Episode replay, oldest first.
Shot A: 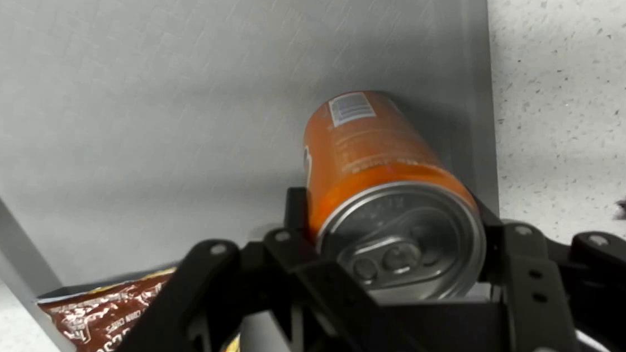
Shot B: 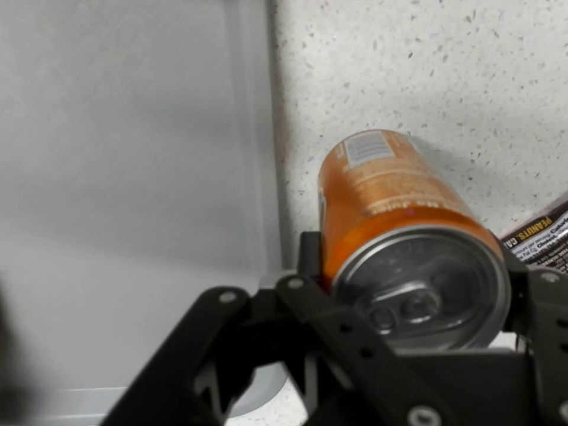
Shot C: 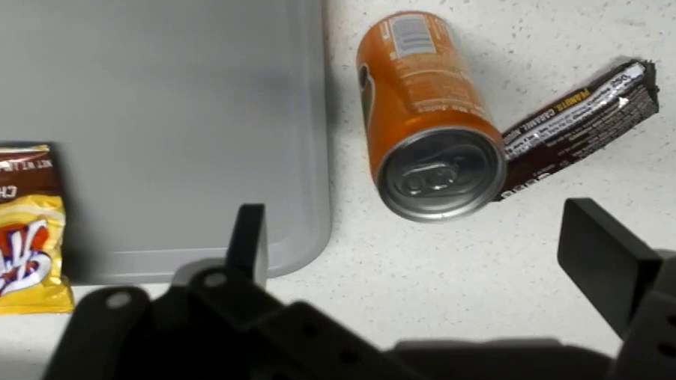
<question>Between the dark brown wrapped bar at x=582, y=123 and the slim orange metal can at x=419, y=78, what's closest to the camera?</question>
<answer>The slim orange metal can</answer>
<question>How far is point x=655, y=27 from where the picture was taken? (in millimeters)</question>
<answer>301mm</answer>
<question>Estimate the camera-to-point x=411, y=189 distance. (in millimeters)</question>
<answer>233mm</answer>
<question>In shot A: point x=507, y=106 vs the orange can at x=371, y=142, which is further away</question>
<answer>Point x=507, y=106</answer>
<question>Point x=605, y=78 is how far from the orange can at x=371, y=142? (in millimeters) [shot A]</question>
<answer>160mm</answer>
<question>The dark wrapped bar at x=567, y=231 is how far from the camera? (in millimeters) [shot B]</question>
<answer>221mm</answer>
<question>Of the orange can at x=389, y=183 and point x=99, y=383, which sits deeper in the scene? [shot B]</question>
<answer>Point x=99, y=383</answer>
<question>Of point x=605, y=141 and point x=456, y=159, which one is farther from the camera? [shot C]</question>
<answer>Point x=605, y=141</answer>
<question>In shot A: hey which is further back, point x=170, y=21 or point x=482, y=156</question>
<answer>Point x=482, y=156</answer>
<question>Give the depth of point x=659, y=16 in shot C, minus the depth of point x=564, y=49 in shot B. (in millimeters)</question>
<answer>101mm</answer>
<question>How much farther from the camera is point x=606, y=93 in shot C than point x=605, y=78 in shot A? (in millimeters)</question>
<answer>83mm</answer>
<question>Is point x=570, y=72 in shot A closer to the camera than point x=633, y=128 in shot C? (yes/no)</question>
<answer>Yes</answer>
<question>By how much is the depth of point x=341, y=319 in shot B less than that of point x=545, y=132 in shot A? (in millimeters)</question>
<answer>141mm</answer>
